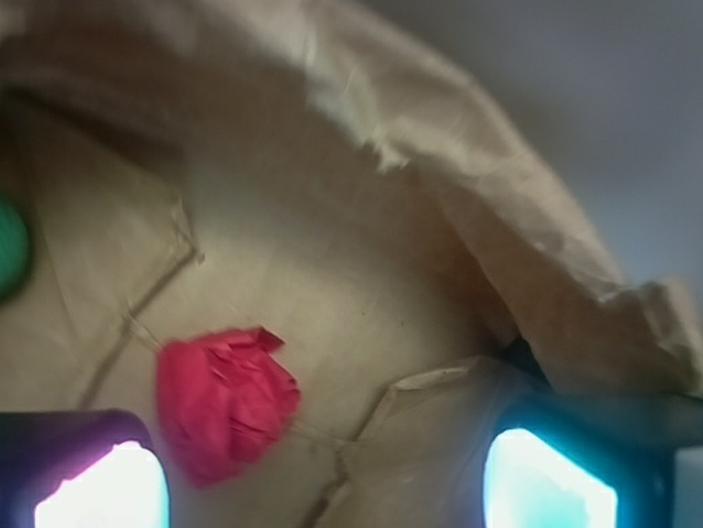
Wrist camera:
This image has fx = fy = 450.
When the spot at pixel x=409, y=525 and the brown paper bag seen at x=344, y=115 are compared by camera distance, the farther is the spot at pixel x=409, y=525.
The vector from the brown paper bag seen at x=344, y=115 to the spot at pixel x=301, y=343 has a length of 11 centimetres.
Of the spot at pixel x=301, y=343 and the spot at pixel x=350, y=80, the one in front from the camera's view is the spot at pixel x=350, y=80.
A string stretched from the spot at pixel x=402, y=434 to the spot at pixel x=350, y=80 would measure 15 centimetres.
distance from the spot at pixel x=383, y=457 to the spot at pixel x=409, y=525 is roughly 3 centimetres
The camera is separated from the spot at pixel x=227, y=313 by 17 centimetres.
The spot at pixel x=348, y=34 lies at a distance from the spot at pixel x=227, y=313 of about 12 centimetres.
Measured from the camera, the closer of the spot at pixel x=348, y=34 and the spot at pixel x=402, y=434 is the spot at pixel x=348, y=34.
